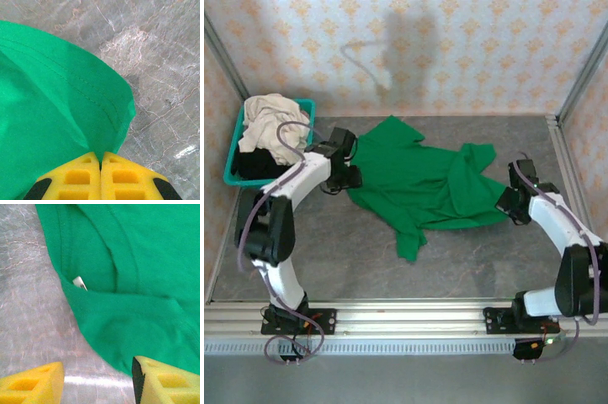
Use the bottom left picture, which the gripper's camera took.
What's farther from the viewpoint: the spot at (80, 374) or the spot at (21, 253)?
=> The spot at (80, 374).
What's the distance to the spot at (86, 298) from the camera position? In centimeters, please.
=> Approx. 15.6 centimeters.
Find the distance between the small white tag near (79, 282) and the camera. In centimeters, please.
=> Approx. 15.5 centimeters.
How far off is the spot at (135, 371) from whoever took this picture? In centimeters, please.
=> Approx. 8.7 centimeters.
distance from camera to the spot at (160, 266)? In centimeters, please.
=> Approx. 16.1 centimeters.
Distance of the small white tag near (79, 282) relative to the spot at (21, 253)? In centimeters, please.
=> Approx. 5.9 centimeters.
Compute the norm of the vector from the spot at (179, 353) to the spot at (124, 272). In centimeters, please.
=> Approx. 10.1 centimeters.
